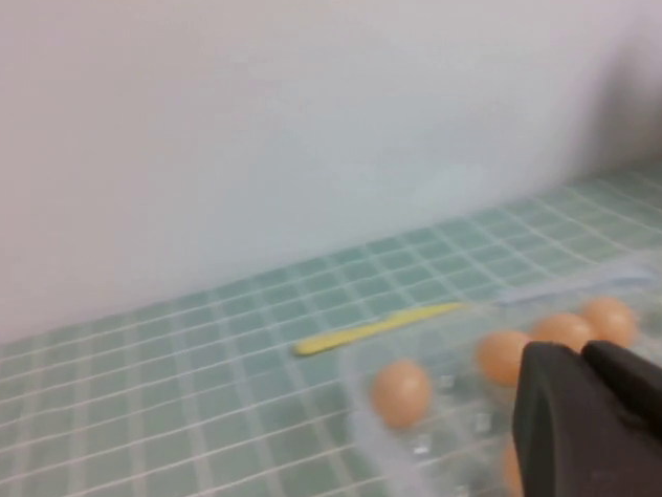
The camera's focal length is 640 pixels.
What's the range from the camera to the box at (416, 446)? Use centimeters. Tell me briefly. Estimated at 46.3 cm.
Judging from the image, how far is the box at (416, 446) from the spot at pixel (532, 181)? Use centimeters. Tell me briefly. Approximately 46.9 cm.
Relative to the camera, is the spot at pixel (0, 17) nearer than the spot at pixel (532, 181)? yes
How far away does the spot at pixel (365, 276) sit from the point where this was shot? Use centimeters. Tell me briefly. 71.6 cm.
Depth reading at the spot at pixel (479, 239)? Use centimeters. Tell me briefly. About 74.3 cm.
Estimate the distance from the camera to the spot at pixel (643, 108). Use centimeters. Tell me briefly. The camera is 82.2 cm from the spot at pixel (643, 108).
